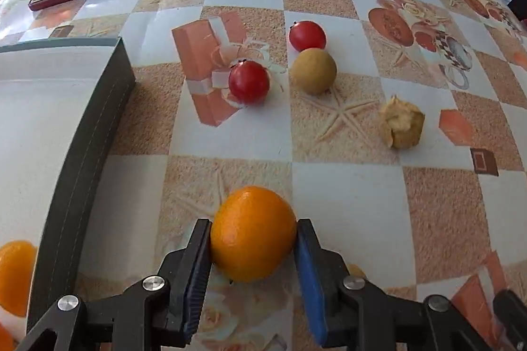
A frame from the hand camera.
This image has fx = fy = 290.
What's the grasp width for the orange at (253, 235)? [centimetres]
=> The true width of the orange at (253, 235) is 3.1 centimetres.
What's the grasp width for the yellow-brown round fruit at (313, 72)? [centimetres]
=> The true width of the yellow-brown round fruit at (313, 72) is 2.5 centimetres.
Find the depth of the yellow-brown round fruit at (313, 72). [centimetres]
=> Along the camera's viewing axis, the yellow-brown round fruit at (313, 72) is 15.1 centimetres out.
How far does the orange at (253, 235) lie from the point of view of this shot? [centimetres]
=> In this image, the depth of the orange at (253, 235) is roughly 10.0 centimetres.
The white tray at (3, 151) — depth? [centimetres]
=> The depth of the white tray at (3, 151) is 13.9 centimetres.
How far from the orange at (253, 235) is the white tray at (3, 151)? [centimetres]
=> The 3D distance between the white tray at (3, 151) and the orange at (253, 235) comes to 17.1 centimetres.
